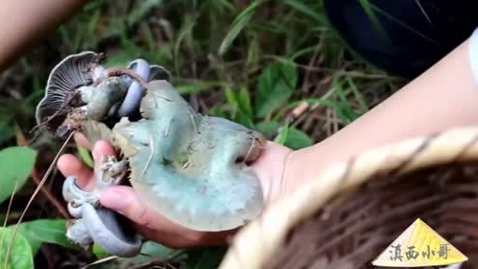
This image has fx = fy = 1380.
1. Give an estimate of the distance between the mushroom cap at column 192, row 163 and point column 459, row 150. (in inches)
My estimate is 7.0 inches.
2. the mushroom cap at column 192, row 163 vs point column 119, row 45, which is further away
It's point column 119, row 45.
3. Can you tell how far point column 459, row 150 is from the camera? (in inches)
Roughly 33.2 inches from the viewpoint.
4. Estimate the real-world distance between point column 119, row 45 and point column 442, row 187. (in inches)
It comes to 19.9 inches.
5. distance from camera to point column 417, row 89? (in inches)
Depth: 35.3 inches.
6. Point column 442, row 187 is how far from the camera? (in inches)
Approximately 34.9 inches.
